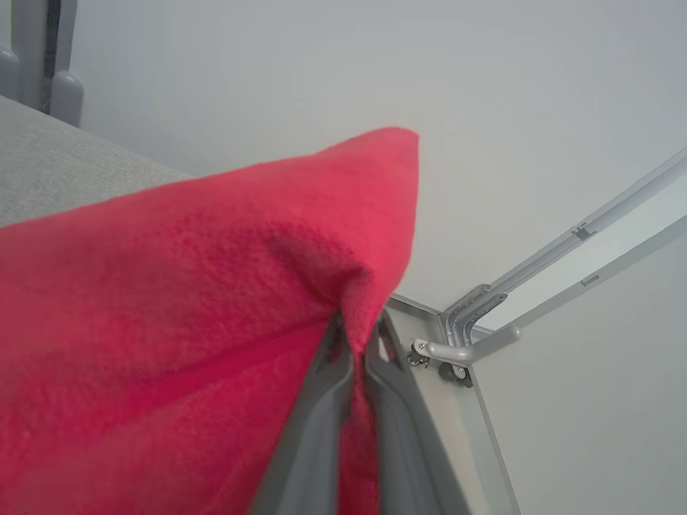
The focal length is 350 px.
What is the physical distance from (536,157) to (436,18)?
0.300 meters

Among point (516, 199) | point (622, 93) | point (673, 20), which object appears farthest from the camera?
point (516, 199)

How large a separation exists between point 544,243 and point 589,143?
232 millimetres

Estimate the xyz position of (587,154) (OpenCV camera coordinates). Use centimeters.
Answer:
(44.3, -18.7, 63.3)

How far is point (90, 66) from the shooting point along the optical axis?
1.694 feet

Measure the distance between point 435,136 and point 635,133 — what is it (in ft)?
1.148

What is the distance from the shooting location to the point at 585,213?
722 mm

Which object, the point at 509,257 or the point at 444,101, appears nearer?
the point at 444,101

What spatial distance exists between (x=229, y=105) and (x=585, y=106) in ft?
1.890

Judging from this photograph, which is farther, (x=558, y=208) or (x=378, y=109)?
(x=558, y=208)

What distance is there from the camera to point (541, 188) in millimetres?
684

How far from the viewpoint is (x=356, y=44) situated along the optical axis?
1.710ft

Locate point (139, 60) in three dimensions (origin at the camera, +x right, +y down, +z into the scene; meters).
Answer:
(-0.286, -0.275, 0.515)

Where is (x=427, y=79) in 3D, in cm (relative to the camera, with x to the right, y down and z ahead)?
(12.8, -27.2, 55.3)

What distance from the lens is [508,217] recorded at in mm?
729

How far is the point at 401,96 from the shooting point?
1.866 ft

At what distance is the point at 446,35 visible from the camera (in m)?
0.516

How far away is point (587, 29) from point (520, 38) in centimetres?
9.6

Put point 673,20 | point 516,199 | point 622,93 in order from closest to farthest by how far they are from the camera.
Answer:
point 673,20
point 622,93
point 516,199

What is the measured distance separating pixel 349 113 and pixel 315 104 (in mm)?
55

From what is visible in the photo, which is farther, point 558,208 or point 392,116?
point 558,208

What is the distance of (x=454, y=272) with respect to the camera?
0.834 m

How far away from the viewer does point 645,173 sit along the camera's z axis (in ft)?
2.130
